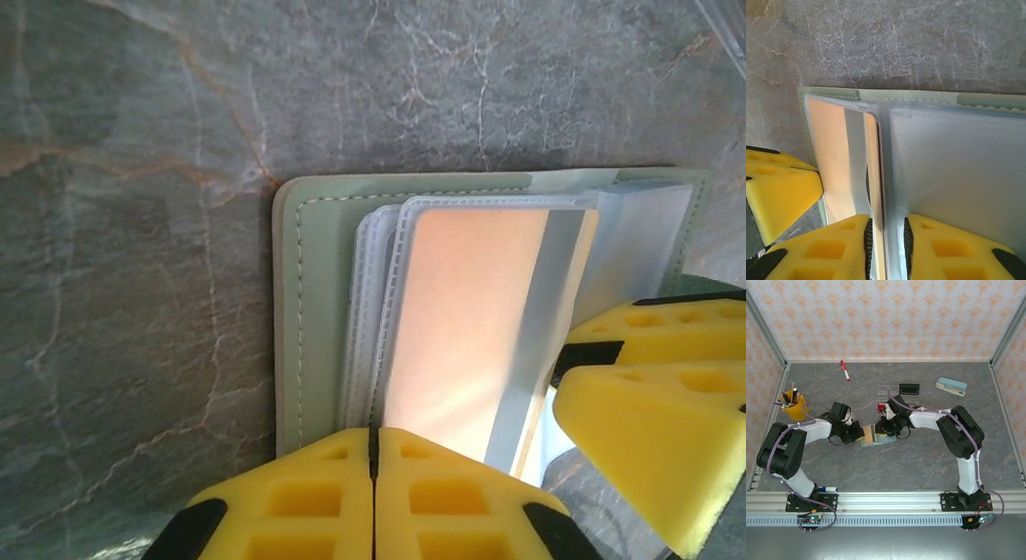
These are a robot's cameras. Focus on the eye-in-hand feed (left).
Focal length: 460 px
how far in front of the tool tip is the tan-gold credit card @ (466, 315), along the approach 17 mm
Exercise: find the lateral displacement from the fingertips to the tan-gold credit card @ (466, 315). 20 mm to the right
